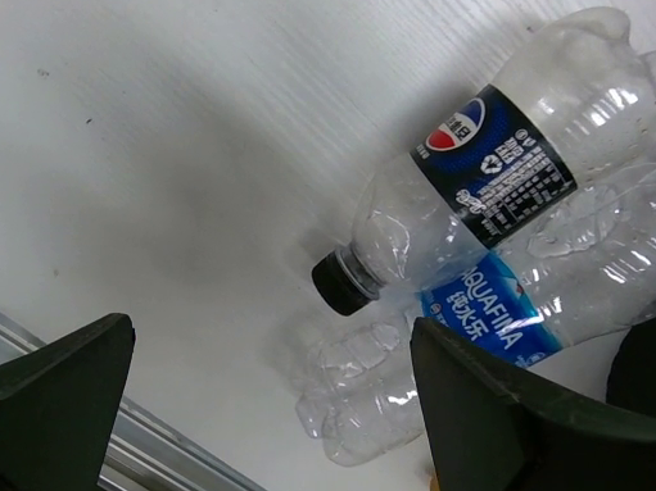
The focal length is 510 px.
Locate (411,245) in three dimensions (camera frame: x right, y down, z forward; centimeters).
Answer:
(3.3, 0.0, 20.8)

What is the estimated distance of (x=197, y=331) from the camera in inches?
11.18

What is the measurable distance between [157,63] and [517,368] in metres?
0.200

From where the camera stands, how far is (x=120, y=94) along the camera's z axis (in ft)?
0.759

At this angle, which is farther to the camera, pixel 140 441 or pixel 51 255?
pixel 140 441

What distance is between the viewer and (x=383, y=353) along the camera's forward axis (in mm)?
291

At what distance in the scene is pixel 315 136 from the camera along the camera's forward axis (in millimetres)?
242

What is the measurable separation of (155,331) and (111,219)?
0.071 m

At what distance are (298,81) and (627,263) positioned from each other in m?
0.160

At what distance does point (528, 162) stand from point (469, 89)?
0.201 feet

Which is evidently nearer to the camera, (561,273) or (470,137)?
(470,137)

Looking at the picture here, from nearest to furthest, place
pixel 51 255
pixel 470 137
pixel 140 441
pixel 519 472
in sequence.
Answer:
pixel 519 472 < pixel 470 137 < pixel 51 255 < pixel 140 441

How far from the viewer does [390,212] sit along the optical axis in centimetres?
20.9

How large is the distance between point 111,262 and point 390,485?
0.765ft

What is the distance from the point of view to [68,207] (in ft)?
0.827

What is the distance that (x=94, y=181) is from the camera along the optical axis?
247mm

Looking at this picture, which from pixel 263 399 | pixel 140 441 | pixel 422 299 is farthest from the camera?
pixel 140 441

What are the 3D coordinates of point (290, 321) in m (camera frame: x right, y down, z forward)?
(-0.021, 0.043, 0.283)

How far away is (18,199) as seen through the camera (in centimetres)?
24.9

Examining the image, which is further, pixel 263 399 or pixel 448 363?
pixel 263 399

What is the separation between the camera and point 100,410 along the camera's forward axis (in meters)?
0.120

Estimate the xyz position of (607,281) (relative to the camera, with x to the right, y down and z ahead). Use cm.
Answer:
(11.6, 1.5, 21.7)

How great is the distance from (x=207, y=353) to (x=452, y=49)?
0.204 metres
